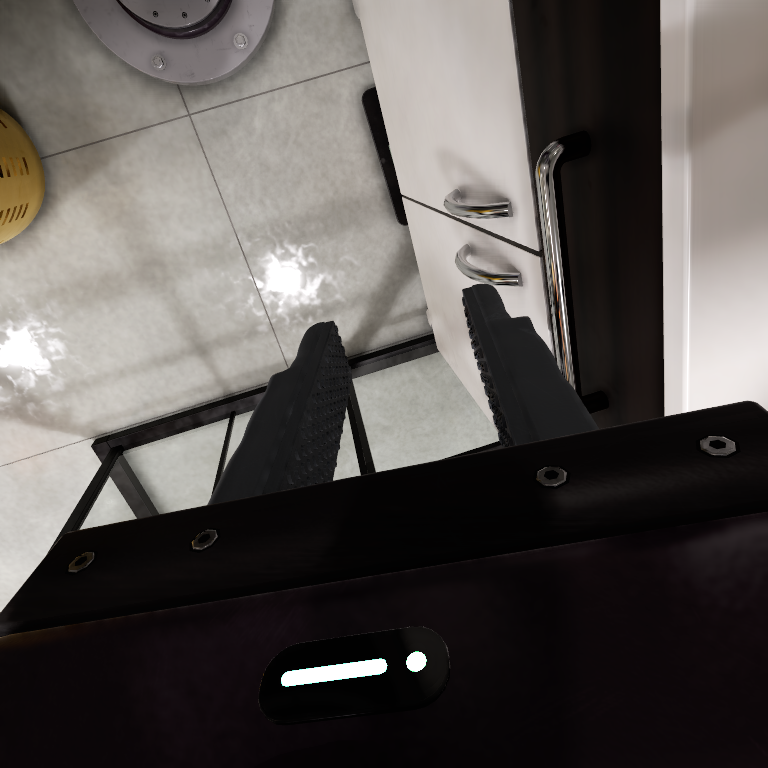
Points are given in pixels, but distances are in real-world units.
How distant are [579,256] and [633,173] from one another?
0.092 metres

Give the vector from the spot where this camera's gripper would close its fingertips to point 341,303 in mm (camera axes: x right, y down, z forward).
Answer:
(-110, -176, 1033)

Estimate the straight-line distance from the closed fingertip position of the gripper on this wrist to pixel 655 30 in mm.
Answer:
192

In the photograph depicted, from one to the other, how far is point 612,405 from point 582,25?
0.822ft

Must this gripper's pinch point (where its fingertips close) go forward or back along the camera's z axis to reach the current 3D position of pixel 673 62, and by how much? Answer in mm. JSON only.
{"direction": "forward", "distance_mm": 33}

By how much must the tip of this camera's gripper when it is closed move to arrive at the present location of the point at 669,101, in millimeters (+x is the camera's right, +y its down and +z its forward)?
(120, -109, 42)

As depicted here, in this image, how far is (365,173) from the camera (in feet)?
3.624

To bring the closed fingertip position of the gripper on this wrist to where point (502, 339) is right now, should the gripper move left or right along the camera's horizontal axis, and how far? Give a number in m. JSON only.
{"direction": "right", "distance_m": 0.023}

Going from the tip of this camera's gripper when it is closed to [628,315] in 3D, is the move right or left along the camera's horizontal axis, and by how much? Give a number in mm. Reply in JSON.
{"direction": "right", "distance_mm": 151}

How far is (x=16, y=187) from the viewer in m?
0.888

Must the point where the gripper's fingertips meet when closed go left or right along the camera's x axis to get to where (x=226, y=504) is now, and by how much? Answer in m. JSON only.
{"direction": "left", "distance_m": 0.033}

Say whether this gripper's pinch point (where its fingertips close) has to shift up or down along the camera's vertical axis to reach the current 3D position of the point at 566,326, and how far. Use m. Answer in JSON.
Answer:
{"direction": "up", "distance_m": 0.023}

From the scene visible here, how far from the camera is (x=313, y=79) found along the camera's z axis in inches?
39.99

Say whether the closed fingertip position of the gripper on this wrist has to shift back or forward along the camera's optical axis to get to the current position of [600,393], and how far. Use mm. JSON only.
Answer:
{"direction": "forward", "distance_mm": 212}

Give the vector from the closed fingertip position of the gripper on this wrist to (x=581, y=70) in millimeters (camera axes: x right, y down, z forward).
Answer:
(108, -166, 112)

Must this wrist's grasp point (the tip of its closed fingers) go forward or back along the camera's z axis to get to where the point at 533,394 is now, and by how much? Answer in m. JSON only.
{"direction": "back", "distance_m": 0.081}

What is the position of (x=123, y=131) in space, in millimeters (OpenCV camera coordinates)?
(-516, -500, 1001)

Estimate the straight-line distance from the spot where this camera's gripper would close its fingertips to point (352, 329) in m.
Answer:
1.075

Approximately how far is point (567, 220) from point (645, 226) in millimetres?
92

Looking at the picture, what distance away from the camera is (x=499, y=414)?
108mm
